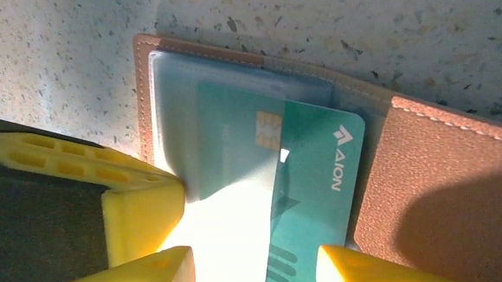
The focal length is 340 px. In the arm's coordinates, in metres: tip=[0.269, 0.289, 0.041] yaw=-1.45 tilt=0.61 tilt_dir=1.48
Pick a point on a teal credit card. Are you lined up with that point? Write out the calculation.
Teal credit card: at (314, 186)
Going straight down, the gripper lands at: (285, 232)
Error right in the picture: about 0.008 m
Error up in the picture: about 0.019 m
Picture right, in the arm's axes = (cos(yaw), sin(yaw)) = (cos(-1.45), sin(-1.45)) = (0.121, -0.993)
Picture up, in the arm's axes = (-sin(yaw), cos(yaw)) = (0.993, 0.121)
Move = error right * picture right + error up * picture up = 0.008 * (0.121, -0.993) + 0.019 * (0.993, 0.121) = (0.020, -0.006) m
Target = tip + move = (0.269, 0.289) + (0.020, -0.006) = (0.289, 0.283) m
Distance to move = sqrt(0.020^2 + (-0.006)^2) = 0.021 m
Lined up (within 0.02 m)? 0.021 >= 0.02, so no
